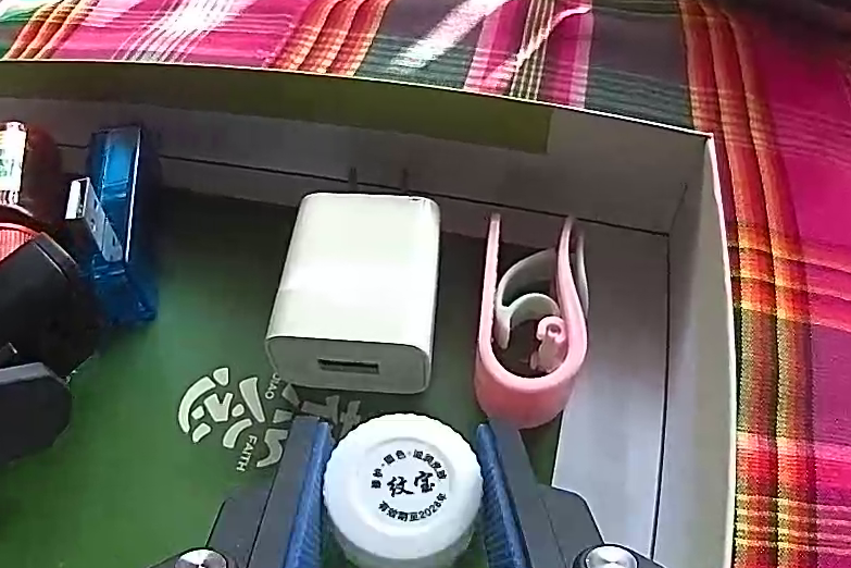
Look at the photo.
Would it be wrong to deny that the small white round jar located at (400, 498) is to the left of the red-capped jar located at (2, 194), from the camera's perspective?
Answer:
no
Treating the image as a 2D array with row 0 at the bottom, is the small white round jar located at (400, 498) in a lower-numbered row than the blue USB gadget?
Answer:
yes
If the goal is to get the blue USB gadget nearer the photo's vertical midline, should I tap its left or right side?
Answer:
left
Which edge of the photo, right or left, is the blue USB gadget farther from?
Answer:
right
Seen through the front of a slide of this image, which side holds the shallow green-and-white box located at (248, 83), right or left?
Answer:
left
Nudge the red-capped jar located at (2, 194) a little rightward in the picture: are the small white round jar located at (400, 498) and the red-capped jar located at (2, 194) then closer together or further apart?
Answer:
closer together
